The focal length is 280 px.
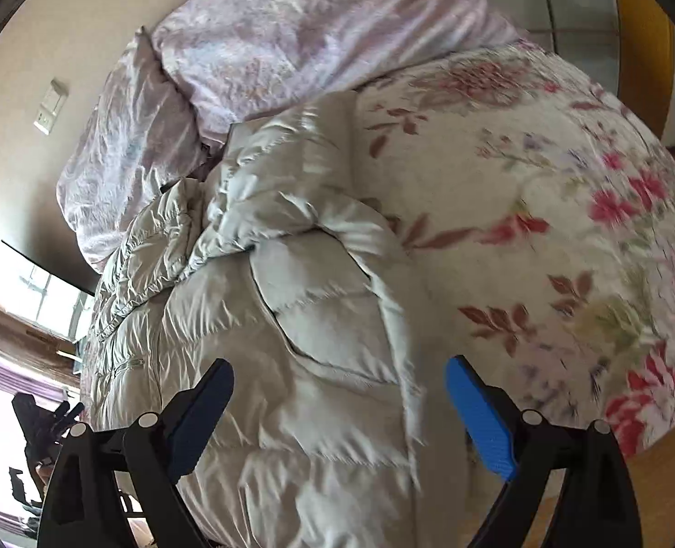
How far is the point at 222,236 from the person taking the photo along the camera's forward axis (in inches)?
8.90

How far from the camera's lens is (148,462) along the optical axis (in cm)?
4.7

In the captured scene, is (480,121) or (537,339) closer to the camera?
(537,339)

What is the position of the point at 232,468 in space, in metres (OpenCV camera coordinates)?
(-0.076, 0.138, 0.156)

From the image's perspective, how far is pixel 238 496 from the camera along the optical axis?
142mm

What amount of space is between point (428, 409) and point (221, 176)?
0.30m

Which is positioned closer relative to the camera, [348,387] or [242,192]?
[348,387]

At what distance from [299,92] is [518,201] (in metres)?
0.35

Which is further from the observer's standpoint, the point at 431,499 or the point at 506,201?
the point at 506,201

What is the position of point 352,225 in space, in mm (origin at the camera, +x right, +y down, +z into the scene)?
(11, -34, 196)

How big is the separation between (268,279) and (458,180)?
0.17m

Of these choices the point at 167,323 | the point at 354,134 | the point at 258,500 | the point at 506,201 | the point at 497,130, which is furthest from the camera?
the point at 354,134

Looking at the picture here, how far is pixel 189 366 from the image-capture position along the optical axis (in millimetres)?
230

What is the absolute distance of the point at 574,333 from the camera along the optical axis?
0.12m

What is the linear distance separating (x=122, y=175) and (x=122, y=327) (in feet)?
1.25

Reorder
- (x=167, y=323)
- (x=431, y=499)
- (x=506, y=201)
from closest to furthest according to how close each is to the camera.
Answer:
(x=431, y=499) < (x=506, y=201) < (x=167, y=323)

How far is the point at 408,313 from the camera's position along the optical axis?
0.15 m

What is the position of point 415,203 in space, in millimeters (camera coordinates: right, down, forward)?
(64, -58, 220)

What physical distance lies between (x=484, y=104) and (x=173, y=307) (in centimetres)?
39.9

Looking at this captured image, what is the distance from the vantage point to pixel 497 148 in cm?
20.4

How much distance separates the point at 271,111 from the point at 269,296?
334 mm

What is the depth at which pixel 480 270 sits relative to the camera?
0.17 m

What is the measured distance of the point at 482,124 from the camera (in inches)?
8.79
